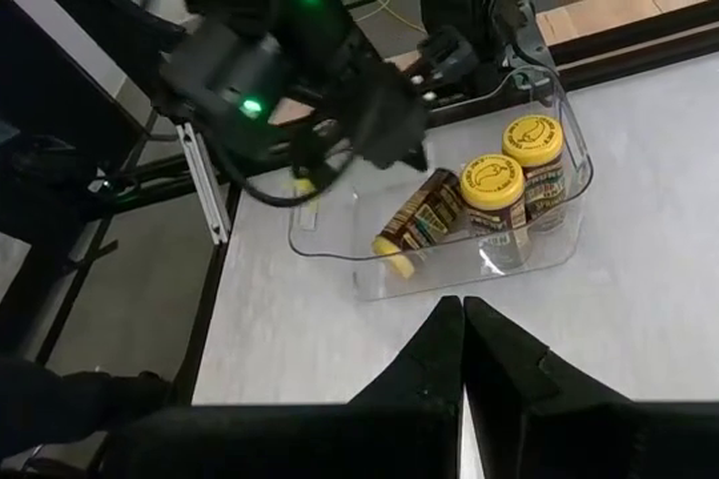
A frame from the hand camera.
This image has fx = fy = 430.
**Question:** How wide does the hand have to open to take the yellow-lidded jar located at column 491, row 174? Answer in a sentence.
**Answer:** The breadth of the yellow-lidded jar located at column 491, row 174 is about 0.045 m.

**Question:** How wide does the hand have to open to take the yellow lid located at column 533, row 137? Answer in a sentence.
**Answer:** The breadth of the yellow lid located at column 533, row 137 is about 0.048 m.

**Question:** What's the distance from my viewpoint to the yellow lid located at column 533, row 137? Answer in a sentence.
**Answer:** In this image, the depth of the yellow lid located at column 533, row 137 is roughly 0.361 m.

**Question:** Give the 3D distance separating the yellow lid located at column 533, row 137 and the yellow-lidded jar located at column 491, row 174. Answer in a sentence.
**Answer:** The distance of the yellow lid located at column 533, row 137 from the yellow-lidded jar located at column 491, row 174 is about 0.051 m.

